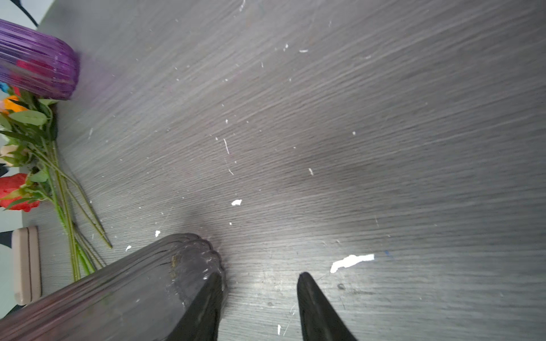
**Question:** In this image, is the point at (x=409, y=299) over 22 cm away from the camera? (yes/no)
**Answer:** no

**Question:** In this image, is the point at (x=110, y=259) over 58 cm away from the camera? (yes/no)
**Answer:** no

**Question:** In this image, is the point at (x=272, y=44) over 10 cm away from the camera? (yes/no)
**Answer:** yes

